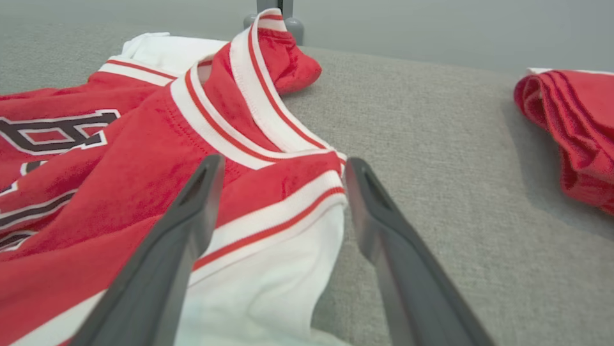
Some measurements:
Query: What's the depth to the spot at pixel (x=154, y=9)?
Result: about 21 in
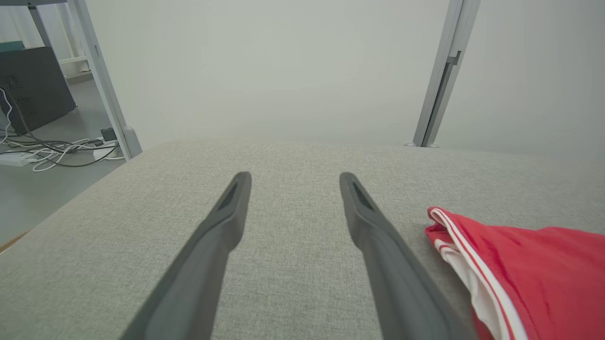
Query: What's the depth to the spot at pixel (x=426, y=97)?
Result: about 25 in
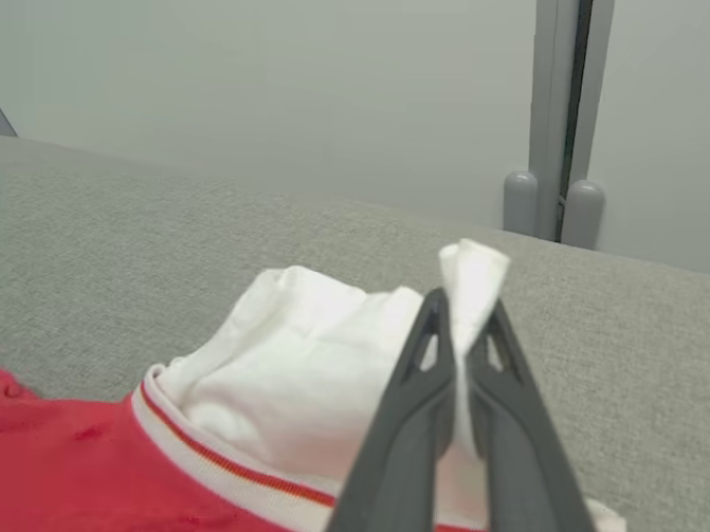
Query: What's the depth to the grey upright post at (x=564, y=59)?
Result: about 18 in
